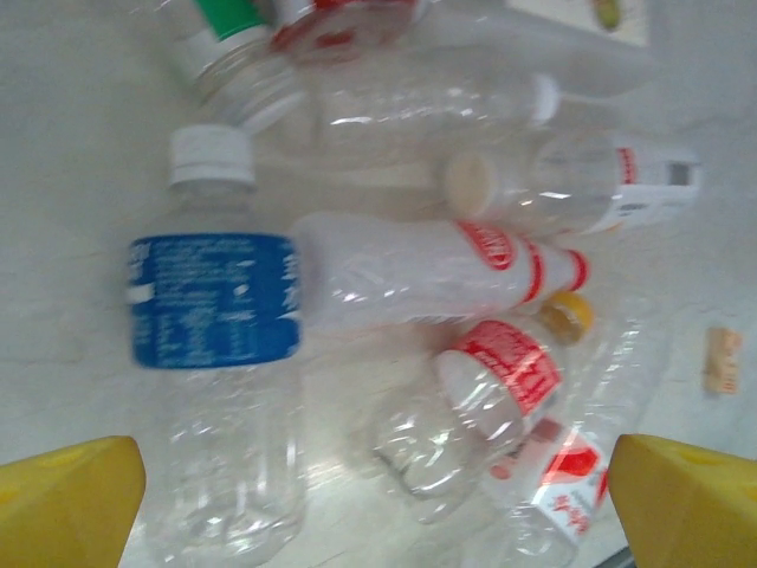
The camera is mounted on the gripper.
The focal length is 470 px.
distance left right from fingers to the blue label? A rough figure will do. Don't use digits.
Left by five centimetres
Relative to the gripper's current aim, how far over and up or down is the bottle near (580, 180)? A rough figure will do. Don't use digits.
Right by twelve centimetres, up by one centimetre
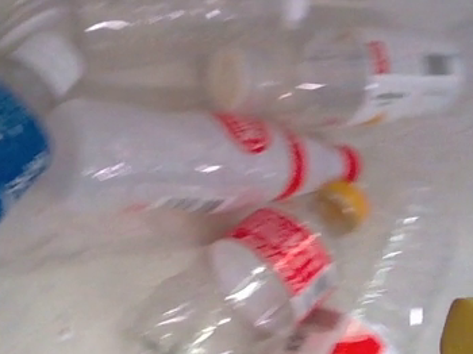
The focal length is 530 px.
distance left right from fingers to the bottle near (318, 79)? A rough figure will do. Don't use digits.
Right by eight centimetres
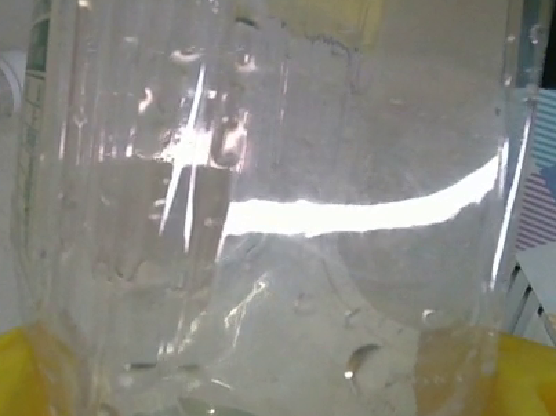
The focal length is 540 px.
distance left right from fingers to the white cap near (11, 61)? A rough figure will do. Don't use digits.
Left by twelve centimetres
